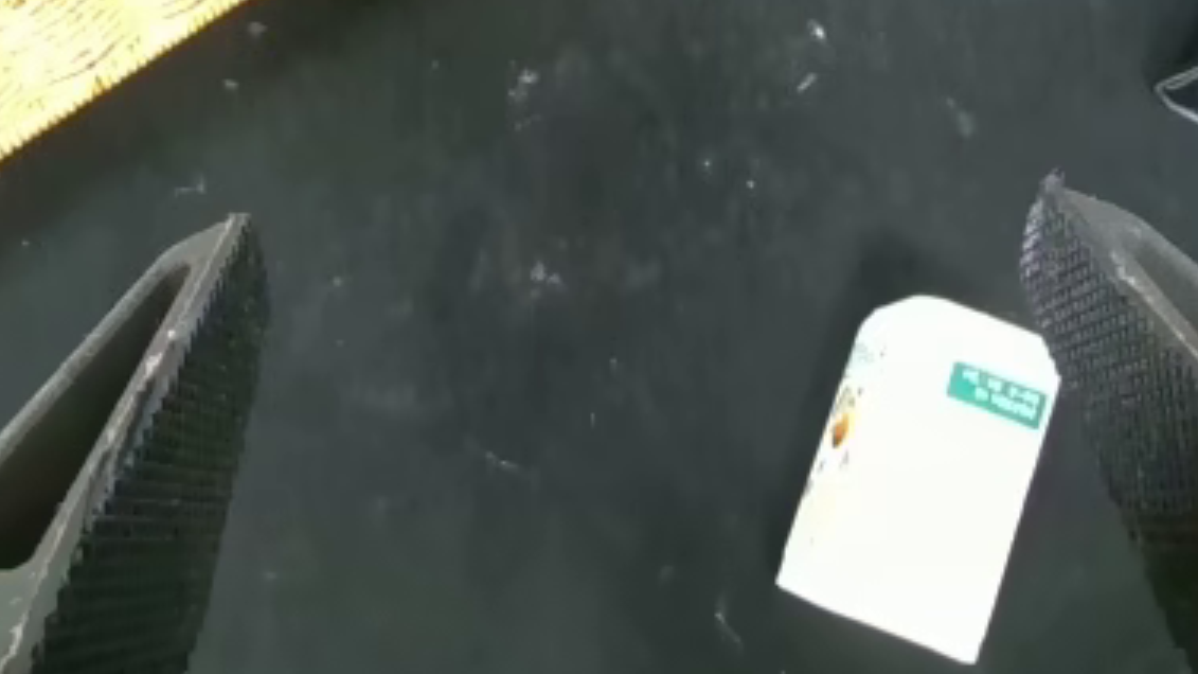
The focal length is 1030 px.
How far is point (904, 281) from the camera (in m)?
0.29
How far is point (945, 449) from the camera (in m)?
0.24
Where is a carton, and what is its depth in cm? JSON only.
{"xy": [919, 475], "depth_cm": 24.0}
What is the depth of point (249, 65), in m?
0.29
